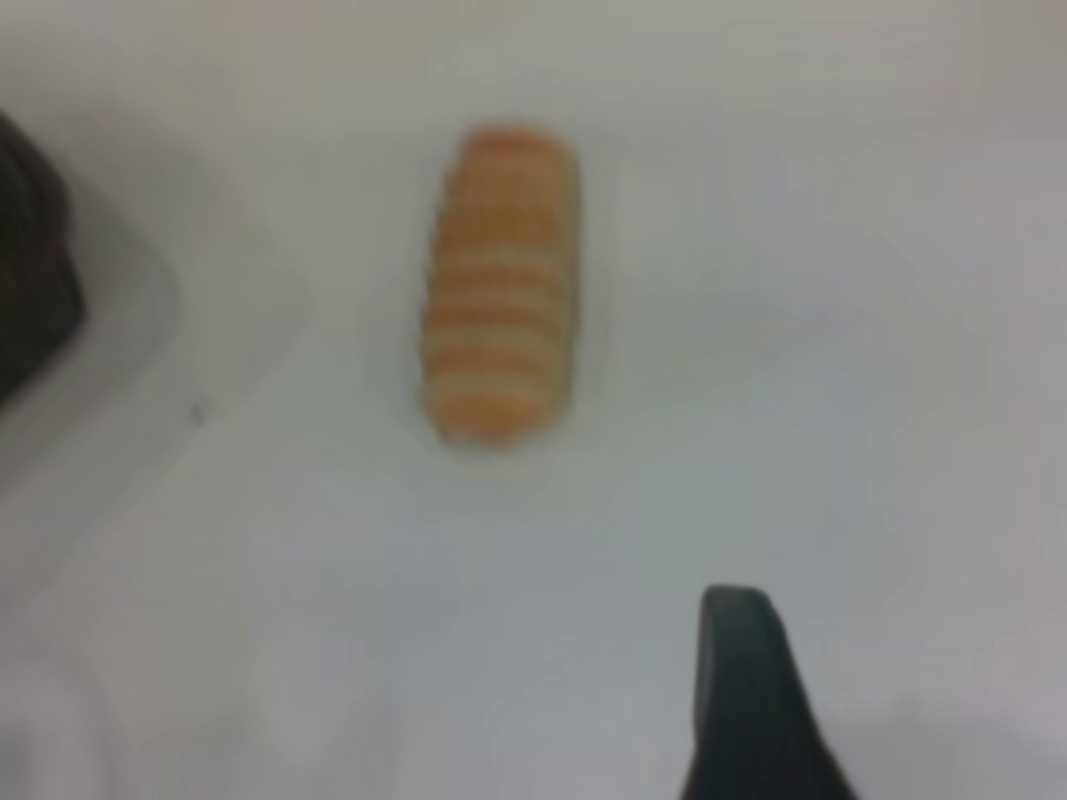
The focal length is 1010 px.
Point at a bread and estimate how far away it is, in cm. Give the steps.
Location: (500, 284)
Endpoints: (427, 278), (578, 292)
Size in the image = sqrt((578 - 427)^2 + (292 - 278)^2) = 152 px
Physical size: about 6.4 cm
Depth = focal length * physical size / size in the image = 1010 * 6.4 / 152 = 42.5 cm
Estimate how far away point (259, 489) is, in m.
0.433
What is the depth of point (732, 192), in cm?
45.7
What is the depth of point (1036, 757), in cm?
35.5
